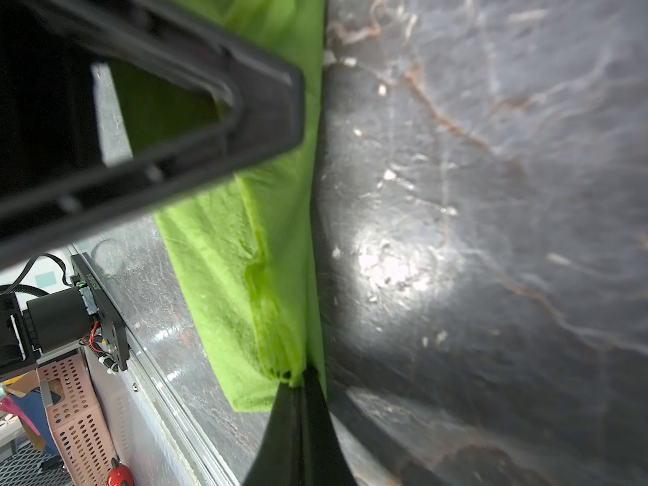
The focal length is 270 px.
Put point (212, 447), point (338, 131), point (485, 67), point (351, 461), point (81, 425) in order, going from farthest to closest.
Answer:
point (81, 425) > point (212, 447) > point (351, 461) > point (338, 131) > point (485, 67)

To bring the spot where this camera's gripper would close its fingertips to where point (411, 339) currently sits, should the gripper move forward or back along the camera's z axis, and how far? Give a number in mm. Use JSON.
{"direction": "back", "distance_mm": 24}

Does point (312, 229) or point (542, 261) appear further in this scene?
point (312, 229)

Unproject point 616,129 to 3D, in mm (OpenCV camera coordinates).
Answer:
(42, -15, 43)

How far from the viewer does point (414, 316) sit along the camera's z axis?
0.069m

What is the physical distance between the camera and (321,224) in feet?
0.262

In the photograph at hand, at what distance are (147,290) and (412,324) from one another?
20.6 centimetres

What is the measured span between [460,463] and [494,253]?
0.168ft

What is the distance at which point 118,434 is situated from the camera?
54.2cm

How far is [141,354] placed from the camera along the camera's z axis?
26.2 cm

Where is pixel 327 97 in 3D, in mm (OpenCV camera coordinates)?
(1, -35, 69)

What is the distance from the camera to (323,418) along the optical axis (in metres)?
0.072

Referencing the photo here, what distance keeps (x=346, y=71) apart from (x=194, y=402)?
0.214 meters

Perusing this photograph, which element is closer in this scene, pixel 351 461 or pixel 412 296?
pixel 412 296

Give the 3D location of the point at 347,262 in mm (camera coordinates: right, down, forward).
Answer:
(6, 5, 78)

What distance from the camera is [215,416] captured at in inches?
6.68

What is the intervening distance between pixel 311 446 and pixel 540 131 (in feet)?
0.241

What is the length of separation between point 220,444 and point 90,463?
0.734 meters

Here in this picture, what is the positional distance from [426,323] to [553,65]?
0.051 m

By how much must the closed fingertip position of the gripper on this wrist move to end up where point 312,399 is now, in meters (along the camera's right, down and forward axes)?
(0.006, -0.006, -0.018)

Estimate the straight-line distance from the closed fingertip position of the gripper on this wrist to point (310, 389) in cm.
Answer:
1.6

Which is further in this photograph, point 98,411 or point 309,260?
point 98,411

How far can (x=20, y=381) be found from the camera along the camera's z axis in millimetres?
581

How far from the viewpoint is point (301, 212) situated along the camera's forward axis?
7.8 centimetres

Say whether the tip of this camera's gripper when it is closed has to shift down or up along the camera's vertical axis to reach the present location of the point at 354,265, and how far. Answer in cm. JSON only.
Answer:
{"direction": "up", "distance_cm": 4.1}

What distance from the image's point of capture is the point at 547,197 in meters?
0.049

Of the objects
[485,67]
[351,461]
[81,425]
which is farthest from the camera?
[81,425]
